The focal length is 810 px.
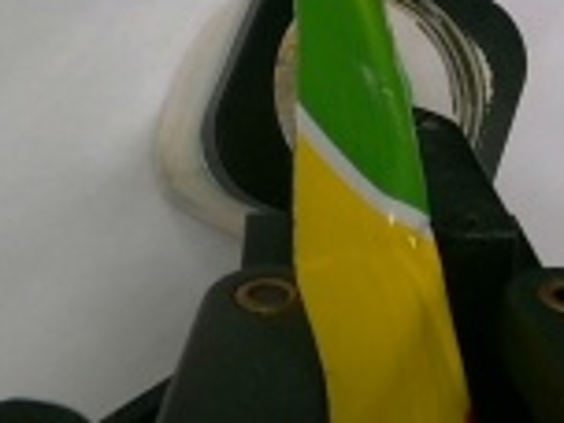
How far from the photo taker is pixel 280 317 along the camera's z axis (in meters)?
0.08

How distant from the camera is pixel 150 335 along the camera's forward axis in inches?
10.16

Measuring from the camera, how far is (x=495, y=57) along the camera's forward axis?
0.21 meters

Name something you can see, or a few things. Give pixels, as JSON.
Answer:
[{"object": "bag", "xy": [365, 272]}, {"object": "jar", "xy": [198, 135]}]

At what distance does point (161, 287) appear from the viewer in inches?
10.21

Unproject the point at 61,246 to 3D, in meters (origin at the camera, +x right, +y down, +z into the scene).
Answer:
(-0.068, 0.011, 0.249)

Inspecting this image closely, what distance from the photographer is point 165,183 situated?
0.26 m

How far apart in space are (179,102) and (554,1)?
0.517ft

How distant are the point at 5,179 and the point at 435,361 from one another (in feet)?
0.64

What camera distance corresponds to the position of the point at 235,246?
26.6 centimetres

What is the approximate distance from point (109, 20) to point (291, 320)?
0.20 meters

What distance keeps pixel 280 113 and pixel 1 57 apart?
105 millimetres

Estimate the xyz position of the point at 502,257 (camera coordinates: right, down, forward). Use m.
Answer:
(0.024, 0.005, 0.088)

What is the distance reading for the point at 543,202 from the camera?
31.1 centimetres

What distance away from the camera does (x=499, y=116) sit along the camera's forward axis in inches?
8.14
